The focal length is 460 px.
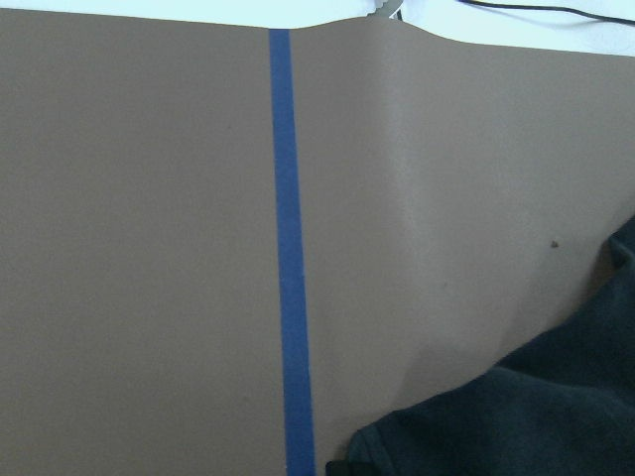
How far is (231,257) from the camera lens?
7.23 inches

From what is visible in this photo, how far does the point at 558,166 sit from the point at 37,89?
0.24 m

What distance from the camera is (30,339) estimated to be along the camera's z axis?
161 millimetres

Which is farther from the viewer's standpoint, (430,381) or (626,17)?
(626,17)

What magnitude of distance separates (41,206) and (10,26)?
0.09 meters

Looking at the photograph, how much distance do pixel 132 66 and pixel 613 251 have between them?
0.24m

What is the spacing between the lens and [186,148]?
0.20m

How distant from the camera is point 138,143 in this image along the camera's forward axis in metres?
0.20

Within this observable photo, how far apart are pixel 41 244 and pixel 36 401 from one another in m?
0.06

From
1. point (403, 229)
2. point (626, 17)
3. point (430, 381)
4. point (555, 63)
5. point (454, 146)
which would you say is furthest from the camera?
point (626, 17)

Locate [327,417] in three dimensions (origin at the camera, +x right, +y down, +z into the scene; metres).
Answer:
(0.004, 0.064, 0.167)

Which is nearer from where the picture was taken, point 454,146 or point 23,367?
point 23,367

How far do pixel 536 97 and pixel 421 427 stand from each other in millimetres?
180

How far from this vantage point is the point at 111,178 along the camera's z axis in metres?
0.19

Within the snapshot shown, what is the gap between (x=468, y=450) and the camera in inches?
6.44

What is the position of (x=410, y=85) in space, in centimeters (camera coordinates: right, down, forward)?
(4.6, -7.7, 23.1)

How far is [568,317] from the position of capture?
0.19m

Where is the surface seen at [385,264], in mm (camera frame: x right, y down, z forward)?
(28, 10, 193)

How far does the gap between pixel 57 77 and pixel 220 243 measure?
106 mm

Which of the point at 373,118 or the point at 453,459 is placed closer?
the point at 453,459

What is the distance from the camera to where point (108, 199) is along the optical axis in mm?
184

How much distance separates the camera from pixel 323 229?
194 millimetres

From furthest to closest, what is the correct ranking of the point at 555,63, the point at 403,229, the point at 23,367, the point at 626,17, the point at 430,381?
the point at 626,17
the point at 555,63
the point at 403,229
the point at 430,381
the point at 23,367
